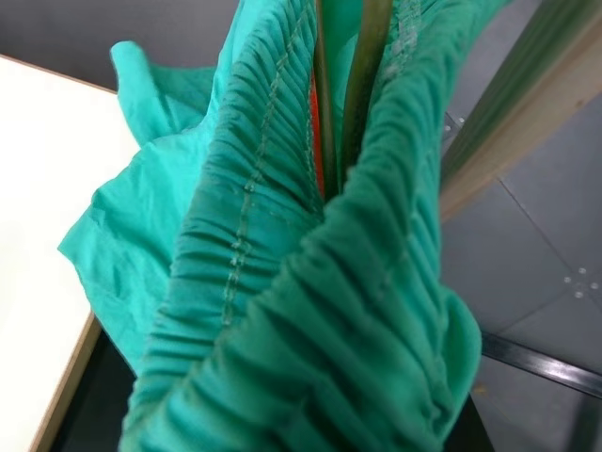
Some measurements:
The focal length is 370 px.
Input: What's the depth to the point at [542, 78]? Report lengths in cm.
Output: 8.9 centimetres.
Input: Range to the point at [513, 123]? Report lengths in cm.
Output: 10.7 centimetres.
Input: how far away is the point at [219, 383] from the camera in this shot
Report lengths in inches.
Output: 2.5 inches.
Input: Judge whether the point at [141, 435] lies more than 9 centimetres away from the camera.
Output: No.
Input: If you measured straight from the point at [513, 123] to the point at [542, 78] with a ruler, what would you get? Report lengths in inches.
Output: 0.8 inches.
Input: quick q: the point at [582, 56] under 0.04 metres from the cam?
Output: No.
